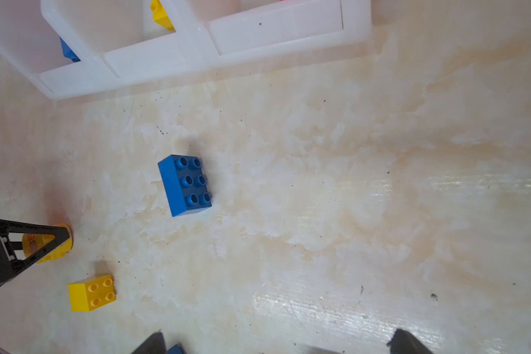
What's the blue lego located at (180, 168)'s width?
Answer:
1.4 in
